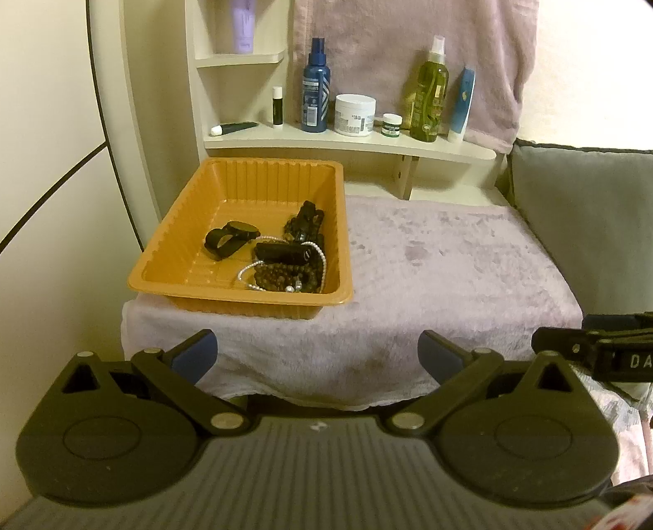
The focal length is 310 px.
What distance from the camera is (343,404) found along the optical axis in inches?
14.97

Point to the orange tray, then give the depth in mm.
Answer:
(193, 227), 369 mm

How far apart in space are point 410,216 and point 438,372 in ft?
1.260

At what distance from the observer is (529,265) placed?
402 millimetres

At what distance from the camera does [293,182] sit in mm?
451

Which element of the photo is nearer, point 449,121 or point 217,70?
point 217,70

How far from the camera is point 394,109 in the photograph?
0.468 meters

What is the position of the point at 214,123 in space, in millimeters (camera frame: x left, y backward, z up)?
(188, -455, 237)

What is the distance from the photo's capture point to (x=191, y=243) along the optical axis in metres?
0.362

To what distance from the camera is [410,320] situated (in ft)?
1.067

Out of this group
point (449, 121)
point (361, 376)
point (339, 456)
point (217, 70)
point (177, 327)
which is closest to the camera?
point (339, 456)

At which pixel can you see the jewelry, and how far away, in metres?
[276, 277], 0.333 metres

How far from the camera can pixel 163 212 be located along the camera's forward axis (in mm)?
621

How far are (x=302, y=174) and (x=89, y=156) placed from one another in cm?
38.1

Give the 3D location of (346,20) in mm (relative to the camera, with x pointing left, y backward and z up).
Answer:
(-33, -359, 372)

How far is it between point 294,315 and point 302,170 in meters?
0.233

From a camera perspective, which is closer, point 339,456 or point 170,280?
point 339,456

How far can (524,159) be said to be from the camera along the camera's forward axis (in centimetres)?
47.0

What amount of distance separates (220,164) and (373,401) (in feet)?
1.329
